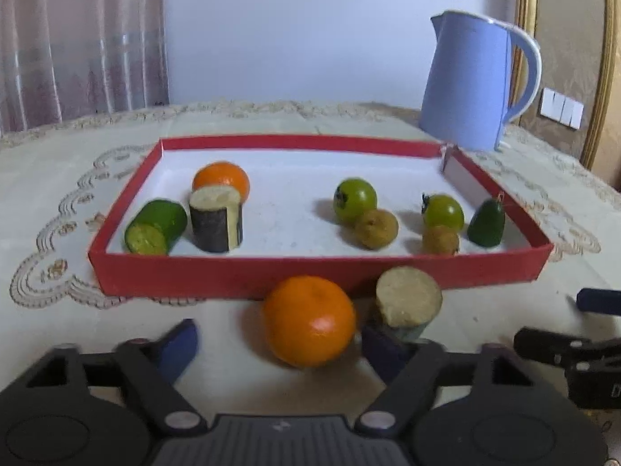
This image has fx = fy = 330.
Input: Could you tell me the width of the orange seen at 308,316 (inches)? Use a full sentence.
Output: Side to side, the width of the orange seen at 308,316 is about 1.6 in.
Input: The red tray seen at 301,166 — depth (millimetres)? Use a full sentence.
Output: The camera sees the red tray seen at 301,166 at a depth of 333 mm.
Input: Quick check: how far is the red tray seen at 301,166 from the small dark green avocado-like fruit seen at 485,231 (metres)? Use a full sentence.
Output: The Euclidean distance from the red tray seen at 301,166 to the small dark green avocado-like fruit seen at 485,231 measures 0.188 m.
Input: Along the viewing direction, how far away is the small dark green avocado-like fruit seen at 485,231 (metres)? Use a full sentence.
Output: The range from the camera to the small dark green avocado-like fruit seen at 485,231 is 0.233 m.
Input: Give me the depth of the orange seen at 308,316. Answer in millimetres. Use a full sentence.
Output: The range from the camera to the orange seen at 308,316 is 139 mm.
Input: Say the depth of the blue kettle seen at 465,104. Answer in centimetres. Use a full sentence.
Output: The blue kettle seen at 465,104 is at a depth of 44.6 cm.
